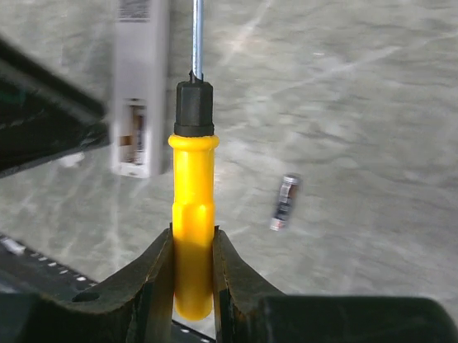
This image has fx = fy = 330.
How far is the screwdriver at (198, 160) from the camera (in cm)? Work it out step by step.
Physical span ≈ 1.5 cm
Opposite edges: (173, 160), (214, 160)
Apparent span = 214 − 173 = 41 px
Depth = focal length × physical span / apparent span = 330 × 1.5 / 41 = 12.1 cm
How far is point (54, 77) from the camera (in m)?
0.204
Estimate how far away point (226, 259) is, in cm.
10.5
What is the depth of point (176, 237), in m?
0.126
